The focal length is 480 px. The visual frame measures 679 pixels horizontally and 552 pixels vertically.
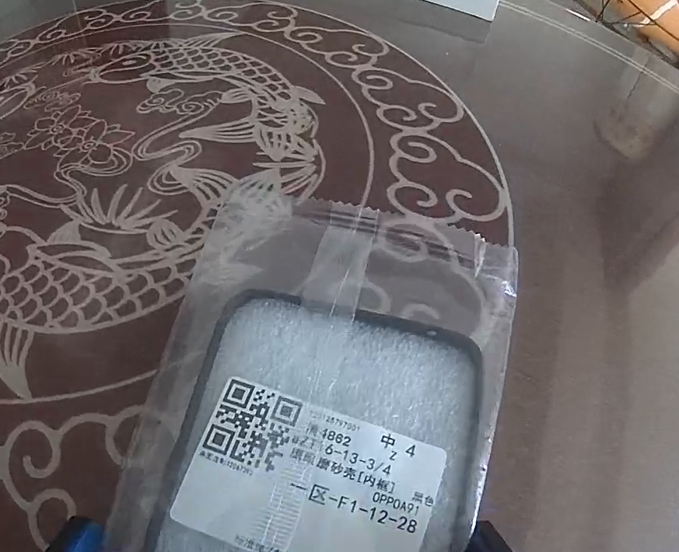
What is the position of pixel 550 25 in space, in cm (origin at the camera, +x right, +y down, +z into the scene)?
(17.5, -21.6, 33.0)

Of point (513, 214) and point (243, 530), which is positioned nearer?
point (243, 530)

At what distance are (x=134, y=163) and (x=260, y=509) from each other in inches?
5.58

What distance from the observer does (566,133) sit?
22.9 cm

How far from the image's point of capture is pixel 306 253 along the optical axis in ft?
0.517

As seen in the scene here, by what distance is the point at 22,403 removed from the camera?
117mm

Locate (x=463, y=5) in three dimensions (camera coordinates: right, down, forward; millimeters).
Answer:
(93, -200, 300)

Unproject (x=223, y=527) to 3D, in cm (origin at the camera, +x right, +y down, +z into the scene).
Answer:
(-2.6, 5.7, 9.7)

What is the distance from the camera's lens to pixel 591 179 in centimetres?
20.8

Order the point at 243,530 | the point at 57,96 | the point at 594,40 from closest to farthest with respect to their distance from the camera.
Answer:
the point at 243,530 < the point at 57,96 < the point at 594,40

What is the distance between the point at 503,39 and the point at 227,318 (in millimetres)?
277

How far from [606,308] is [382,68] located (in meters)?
0.157

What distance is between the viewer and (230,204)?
167mm

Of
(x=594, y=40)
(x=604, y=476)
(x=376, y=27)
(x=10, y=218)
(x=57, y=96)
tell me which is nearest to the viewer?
(x=604, y=476)

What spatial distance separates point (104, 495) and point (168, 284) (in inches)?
2.68

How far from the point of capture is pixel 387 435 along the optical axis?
11.5cm

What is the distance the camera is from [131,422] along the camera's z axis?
0.119m

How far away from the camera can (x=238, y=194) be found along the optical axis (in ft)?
0.560

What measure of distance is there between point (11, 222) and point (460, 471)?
0.592 feet

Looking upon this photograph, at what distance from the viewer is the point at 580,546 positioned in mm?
113

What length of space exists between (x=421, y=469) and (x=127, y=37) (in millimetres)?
277

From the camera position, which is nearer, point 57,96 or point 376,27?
point 57,96

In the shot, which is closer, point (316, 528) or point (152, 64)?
point (316, 528)
